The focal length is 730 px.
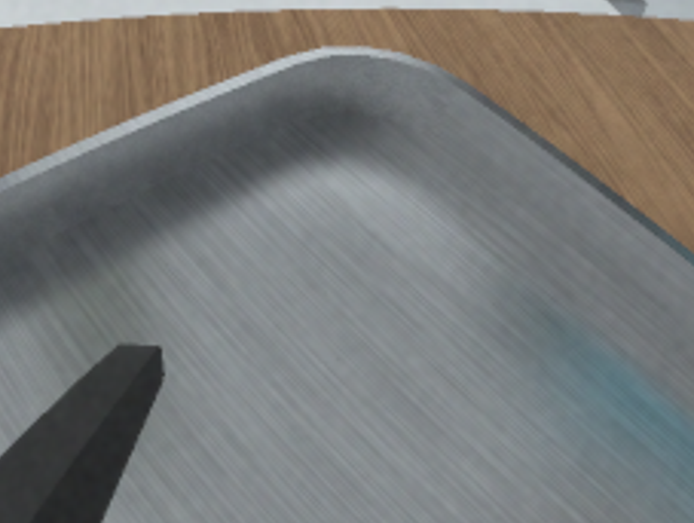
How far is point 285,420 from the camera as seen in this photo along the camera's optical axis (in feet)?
0.562

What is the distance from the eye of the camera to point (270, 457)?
165 millimetres

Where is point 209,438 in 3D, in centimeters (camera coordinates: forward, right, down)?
(16.5, -3.2, 4.1)

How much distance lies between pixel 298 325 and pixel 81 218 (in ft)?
0.228

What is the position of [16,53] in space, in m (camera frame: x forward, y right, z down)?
(0.251, -0.125, -0.077)

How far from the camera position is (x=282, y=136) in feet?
0.774

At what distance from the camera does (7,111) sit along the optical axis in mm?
230

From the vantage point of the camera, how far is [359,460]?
167mm

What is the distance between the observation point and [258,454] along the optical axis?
165mm

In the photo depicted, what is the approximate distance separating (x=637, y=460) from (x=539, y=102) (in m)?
0.152

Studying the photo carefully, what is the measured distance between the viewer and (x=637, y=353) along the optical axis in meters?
0.198

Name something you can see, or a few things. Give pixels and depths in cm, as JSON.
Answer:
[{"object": "tray", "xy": [322, 435], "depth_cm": 17.0}]

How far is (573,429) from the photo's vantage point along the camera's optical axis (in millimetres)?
180
